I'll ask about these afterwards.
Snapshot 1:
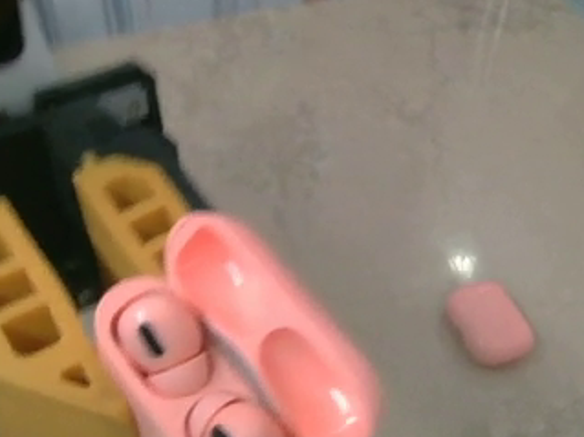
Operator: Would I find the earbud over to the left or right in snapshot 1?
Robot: left
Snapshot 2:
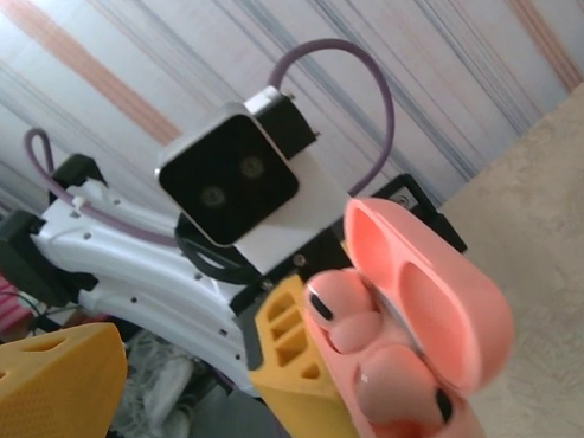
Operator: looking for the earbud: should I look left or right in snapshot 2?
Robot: right
